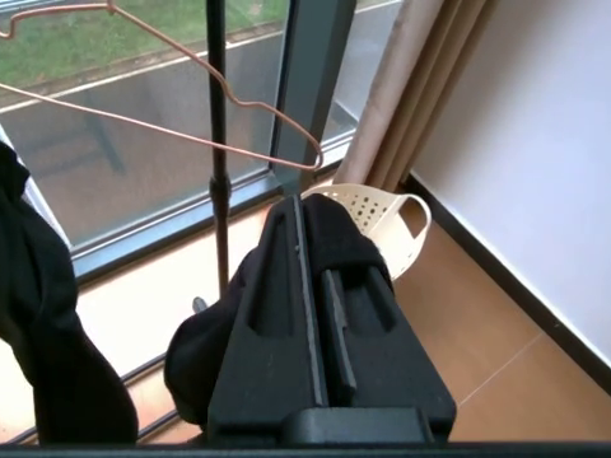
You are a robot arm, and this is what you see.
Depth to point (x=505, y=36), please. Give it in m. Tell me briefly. 1.24 m or so.
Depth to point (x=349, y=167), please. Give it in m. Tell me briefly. 1.55 m or so.
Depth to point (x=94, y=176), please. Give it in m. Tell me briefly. 1.20 m or so.
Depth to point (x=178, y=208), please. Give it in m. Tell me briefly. 1.53 m or so.
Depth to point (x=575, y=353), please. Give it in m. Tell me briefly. 1.46 m or so.
